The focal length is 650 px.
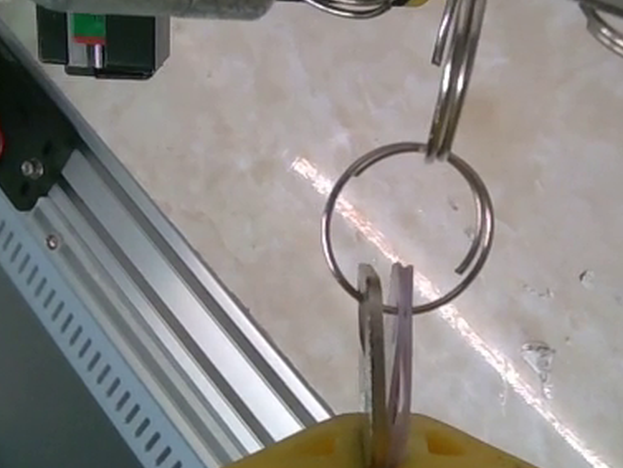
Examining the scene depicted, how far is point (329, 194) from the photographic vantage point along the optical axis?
0.332 m

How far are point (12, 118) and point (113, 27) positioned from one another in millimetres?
364

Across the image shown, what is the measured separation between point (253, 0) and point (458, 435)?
64 millimetres

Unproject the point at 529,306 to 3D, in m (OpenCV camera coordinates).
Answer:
(0.099, 0.033, 0.288)

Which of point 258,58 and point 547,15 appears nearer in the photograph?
point 547,15

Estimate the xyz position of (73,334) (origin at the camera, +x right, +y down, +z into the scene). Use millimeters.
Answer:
(-155, 65, 444)

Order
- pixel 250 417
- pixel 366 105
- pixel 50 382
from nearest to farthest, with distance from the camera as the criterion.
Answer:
pixel 366 105 < pixel 250 417 < pixel 50 382

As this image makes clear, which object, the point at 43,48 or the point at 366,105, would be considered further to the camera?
the point at 366,105

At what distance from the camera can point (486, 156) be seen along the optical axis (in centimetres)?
29.2

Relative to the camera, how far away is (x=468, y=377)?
0.306 meters

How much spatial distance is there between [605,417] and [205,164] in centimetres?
24.4

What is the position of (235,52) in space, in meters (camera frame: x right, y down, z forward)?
(-0.041, -0.100, 0.359)

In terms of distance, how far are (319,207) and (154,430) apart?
0.183m

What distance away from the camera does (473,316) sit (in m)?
0.302

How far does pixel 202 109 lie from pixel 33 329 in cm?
20.6

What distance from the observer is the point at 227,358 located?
38.0cm

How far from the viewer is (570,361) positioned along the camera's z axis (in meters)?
0.281

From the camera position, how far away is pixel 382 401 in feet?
0.254

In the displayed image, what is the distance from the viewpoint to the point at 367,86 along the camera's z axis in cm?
32.0

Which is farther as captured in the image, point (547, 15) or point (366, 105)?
point (366, 105)

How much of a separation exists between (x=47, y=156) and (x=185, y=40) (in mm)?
128

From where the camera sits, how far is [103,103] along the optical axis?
41.4 centimetres

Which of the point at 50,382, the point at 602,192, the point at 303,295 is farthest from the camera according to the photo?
the point at 50,382
